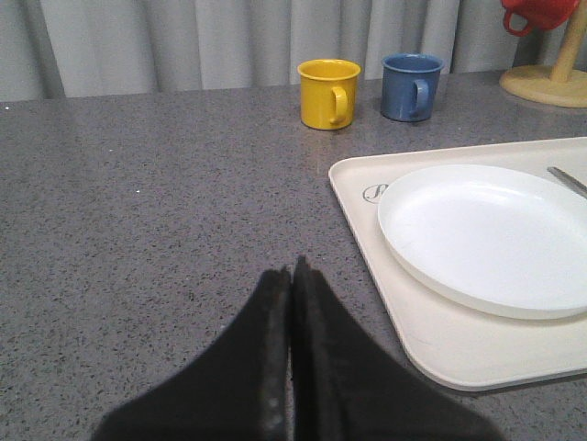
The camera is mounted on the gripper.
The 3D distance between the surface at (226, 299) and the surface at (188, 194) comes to 15 centimeters.
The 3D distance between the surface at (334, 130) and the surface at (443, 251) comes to 25 centimeters.
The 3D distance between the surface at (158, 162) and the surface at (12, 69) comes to 31 centimeters.
